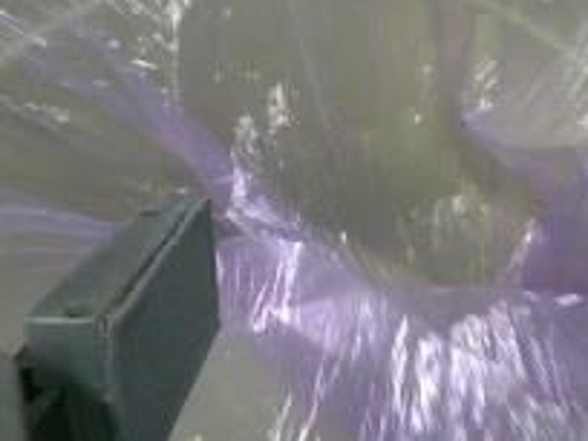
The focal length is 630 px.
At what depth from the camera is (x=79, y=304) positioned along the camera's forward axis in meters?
0.070

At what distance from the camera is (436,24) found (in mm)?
189

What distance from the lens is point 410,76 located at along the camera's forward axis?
0.658 ft

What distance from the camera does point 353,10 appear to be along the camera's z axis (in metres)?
0.200

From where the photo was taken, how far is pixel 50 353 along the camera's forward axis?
6.8cm

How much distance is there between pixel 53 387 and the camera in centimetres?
6.9
